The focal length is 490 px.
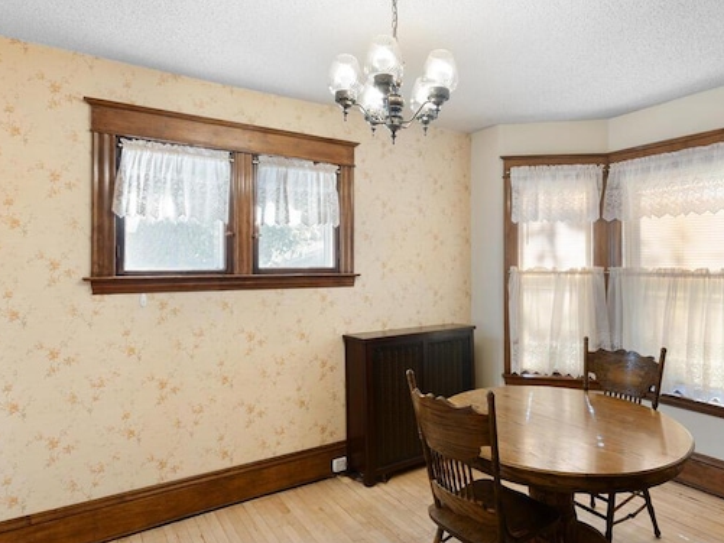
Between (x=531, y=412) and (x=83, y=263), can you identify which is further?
(x=83, y=263)

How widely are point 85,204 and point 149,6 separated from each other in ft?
3.68

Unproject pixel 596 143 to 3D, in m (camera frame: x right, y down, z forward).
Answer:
(1.88, -1.02, 3.79)

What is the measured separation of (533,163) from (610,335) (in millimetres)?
1493

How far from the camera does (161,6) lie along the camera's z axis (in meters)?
2.27

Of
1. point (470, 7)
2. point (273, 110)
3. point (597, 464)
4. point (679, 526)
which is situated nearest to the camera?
point (597, 464)

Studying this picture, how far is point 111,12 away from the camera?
2332 mm

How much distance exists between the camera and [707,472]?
3.05 m

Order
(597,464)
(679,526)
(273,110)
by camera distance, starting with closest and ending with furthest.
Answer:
(597,464) → (679,526) → (273,110)

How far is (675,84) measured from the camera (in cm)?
302

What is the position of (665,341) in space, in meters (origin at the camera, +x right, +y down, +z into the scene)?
(2.14, 0.50, 3.30)

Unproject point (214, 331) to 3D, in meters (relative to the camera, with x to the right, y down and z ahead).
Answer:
(-0.92, 0.38, 3.14)

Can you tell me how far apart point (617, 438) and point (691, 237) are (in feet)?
6.55

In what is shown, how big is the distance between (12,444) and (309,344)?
66.7 inches

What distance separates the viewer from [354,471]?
3.53m

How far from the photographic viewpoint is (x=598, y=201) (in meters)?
3.71

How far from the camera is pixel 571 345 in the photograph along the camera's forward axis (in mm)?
3729

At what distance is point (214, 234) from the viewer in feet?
10.5

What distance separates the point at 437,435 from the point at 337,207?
2079 mm

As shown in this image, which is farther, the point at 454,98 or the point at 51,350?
the point at 454,98

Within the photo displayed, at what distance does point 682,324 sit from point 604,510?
1365 millimetres

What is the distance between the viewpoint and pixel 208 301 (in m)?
3.12
